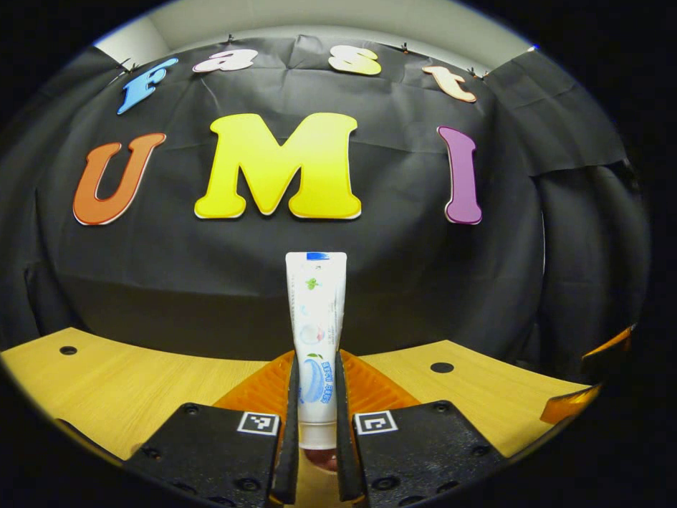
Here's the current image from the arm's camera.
<question>quick check: the point at (320,366) or the point at (216,142) closer to cam?</question>
<answer>point at (320,366)</answer>
<question>quick check: the point at (237,354) or the point at (420,337) closer to cam?</question>
<answer>point at (237,354)</answer>
<question>quick check: the point at (245,94) or the point at (183,352) closer to cam?</question>
<answer>point at (183,352)</answer>
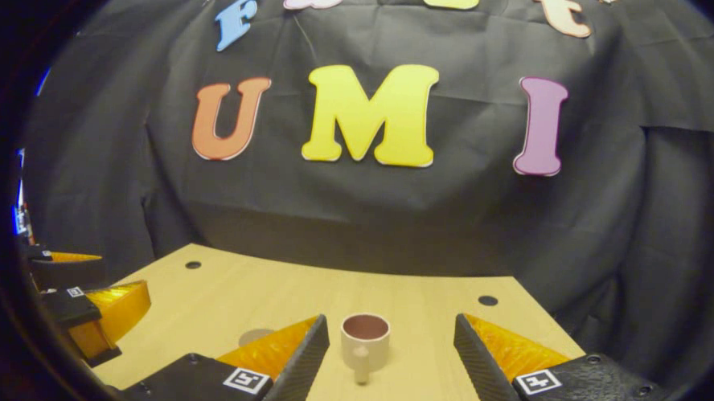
<question>quick check: the point at (476,236) or the point at (257,234) closer to cam?</question>
<answer>point at (476,236)</answer>
<question>quick check: the point at (231,305) or the point at (199,92) closer to cam?</question>
<answer>point at (231,305)</answer>
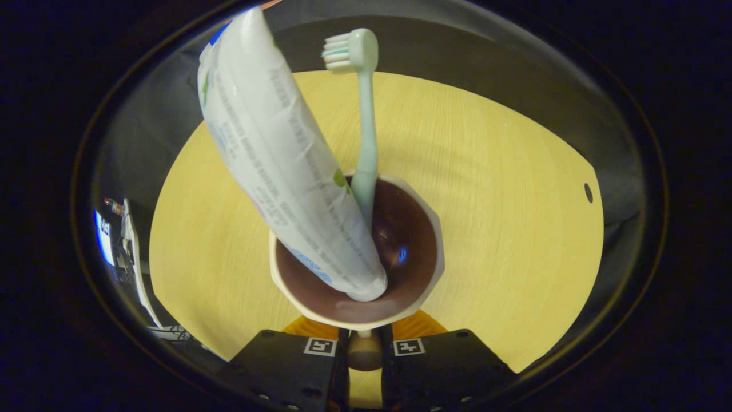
<question>quick check: the point at (247,298) or the point at (439,330) closer to cam?</question>
<answer>point at (439,330)</answer>
